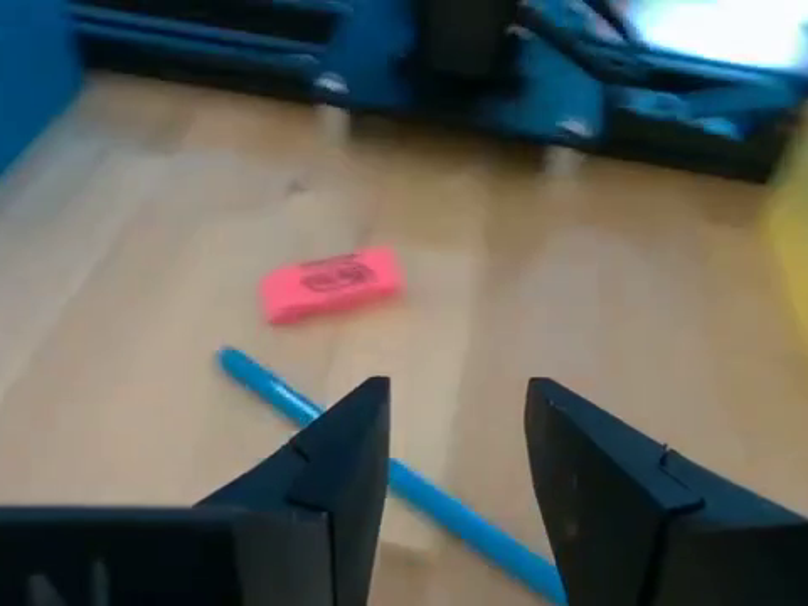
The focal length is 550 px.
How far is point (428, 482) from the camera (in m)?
0.163
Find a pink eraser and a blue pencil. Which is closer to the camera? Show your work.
Pink eraser: at (315, 287), depth ≈ 19.9 cm
Blue pencil: at (520, 563), depth ≈ 15.0 cm
Comparison: 15.0 < 19.9
Answer: blue pencil
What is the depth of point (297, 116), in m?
0.261
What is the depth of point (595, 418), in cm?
8.4
